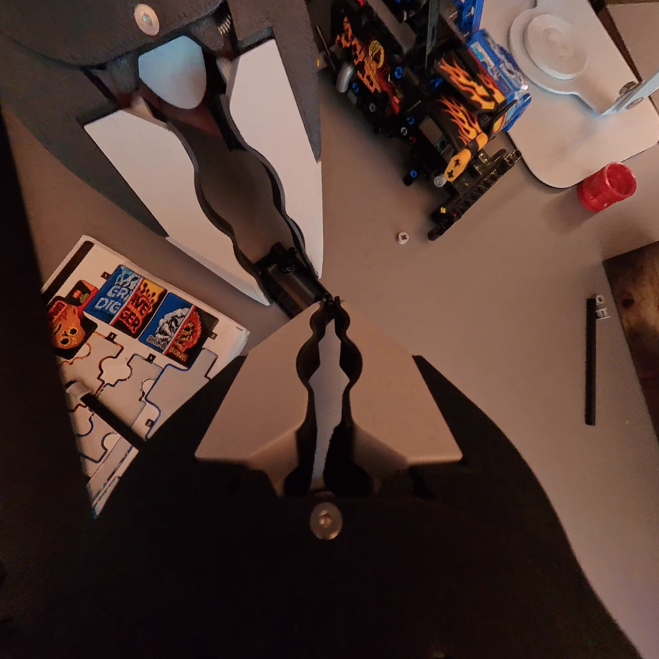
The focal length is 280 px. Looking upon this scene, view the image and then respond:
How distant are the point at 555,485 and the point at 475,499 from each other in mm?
193

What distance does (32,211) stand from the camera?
0.155 metres

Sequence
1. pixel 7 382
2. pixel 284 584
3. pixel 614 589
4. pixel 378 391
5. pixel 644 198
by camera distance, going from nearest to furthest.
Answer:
pixel 284 584 < pixel 378 391 < pixel 7 382 < pixel 614 589 < pixel 644 198

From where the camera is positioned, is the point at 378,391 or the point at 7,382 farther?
the point at 7,382

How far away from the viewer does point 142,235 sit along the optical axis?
16.4cm

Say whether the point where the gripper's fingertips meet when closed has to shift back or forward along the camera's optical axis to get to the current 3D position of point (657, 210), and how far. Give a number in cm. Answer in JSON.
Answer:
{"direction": "forward", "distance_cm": 9.3}

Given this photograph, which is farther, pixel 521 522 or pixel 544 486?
pixel 544 486

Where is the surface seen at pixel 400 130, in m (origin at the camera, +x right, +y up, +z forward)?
(0.047, 0.132, 0.183)

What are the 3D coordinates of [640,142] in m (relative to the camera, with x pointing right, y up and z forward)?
(0.280, 0.168, 0.249)

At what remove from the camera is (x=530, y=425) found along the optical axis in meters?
0.190

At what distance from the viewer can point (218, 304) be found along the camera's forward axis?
6.53 inches

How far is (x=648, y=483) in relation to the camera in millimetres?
199

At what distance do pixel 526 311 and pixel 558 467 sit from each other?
109 mm

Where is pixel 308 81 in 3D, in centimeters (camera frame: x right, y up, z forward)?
(-0.8, 9.2, 10.3)

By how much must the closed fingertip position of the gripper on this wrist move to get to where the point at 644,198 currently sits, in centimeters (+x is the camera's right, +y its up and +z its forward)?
(27.7, 10.1, 9.2)

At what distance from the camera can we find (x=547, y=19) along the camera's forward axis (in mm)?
240

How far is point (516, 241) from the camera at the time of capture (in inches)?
8.36

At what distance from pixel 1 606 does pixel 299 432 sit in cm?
15.6

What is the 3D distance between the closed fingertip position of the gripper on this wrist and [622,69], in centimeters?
37.2

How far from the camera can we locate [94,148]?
93mm

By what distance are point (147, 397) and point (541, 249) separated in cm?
28.9

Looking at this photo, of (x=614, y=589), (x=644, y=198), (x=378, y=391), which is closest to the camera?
(x=378, y=391)

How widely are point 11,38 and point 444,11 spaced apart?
7.86 inches

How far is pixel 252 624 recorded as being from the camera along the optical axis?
39mm

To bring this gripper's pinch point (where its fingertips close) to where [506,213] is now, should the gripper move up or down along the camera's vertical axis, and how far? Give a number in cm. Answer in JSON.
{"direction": "up", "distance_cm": 7.5}

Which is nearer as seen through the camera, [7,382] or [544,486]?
[7,382]

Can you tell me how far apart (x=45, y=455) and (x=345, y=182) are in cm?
22.4
